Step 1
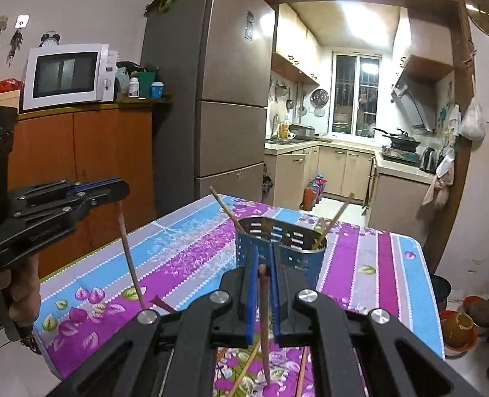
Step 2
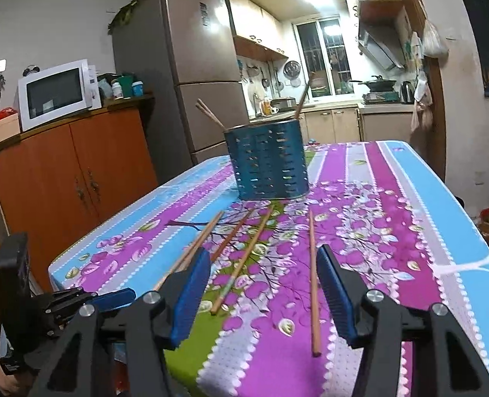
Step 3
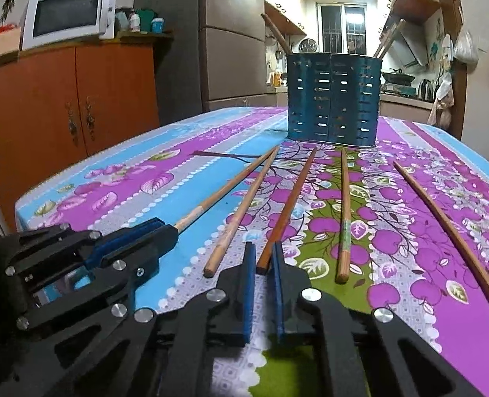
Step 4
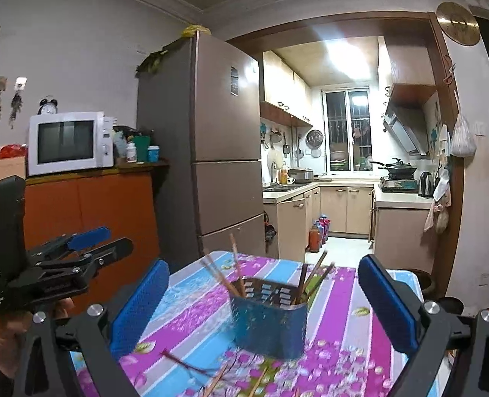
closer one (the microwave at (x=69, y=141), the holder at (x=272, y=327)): the holder
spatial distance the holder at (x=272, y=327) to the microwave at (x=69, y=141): 960 mm
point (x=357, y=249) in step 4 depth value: 2593 mm
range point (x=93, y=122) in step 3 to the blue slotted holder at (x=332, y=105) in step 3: 843 mm
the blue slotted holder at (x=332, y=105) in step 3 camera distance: 300 mm
